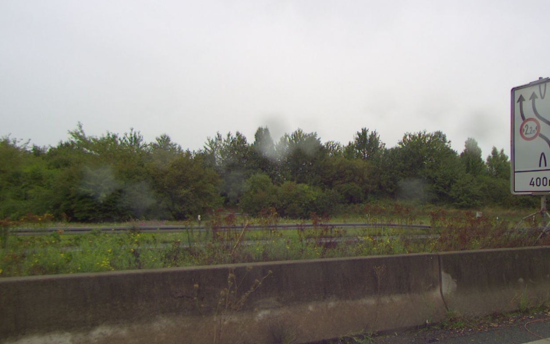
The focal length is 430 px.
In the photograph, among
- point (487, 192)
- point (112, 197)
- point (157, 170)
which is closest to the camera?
point (112, 197)

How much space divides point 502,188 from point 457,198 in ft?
177

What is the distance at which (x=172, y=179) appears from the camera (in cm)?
3522

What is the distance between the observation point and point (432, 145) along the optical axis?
64897 mm

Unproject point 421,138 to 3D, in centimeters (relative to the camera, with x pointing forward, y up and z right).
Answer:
(6617, 494, 2240)

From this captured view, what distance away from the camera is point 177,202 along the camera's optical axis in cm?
3553

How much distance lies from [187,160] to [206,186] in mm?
2683

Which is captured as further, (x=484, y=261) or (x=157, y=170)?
(x=157, y=170)

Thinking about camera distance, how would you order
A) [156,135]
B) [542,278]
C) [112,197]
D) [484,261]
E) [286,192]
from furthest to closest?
[156,135], [286,192], [112,197], [542,278], [484,261]

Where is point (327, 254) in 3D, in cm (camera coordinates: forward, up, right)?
(527, -98, 64)

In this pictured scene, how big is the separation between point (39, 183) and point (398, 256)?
35.7m

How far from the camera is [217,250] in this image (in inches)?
215

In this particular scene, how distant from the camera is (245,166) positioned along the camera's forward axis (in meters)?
65.9

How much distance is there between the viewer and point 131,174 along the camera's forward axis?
34396 millimetres

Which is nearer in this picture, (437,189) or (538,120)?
(538,120)

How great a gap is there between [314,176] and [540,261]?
55.7 m

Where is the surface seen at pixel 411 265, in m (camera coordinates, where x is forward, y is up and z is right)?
(5.09, -1.06, 1.63)

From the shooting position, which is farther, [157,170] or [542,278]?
[157,170]

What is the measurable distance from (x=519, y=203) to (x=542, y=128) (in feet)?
192

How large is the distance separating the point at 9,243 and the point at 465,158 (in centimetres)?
6749

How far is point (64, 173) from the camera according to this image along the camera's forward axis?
32517 mm

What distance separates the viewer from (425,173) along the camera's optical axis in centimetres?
6209

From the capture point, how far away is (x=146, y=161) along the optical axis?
35.4 m
